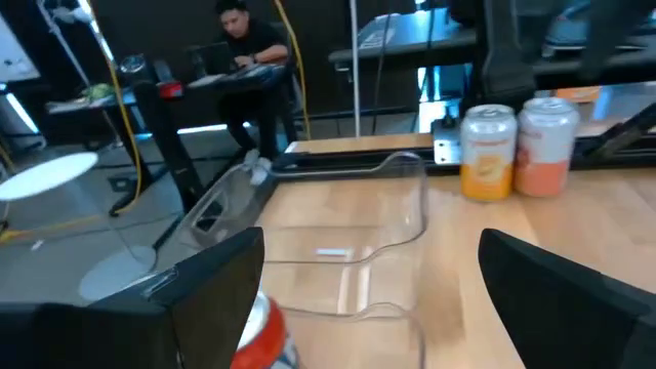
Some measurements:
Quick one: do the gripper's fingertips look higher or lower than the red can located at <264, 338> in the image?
higher

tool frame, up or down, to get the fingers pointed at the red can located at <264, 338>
down

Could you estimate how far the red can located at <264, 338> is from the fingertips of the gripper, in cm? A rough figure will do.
13

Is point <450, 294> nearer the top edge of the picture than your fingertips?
no

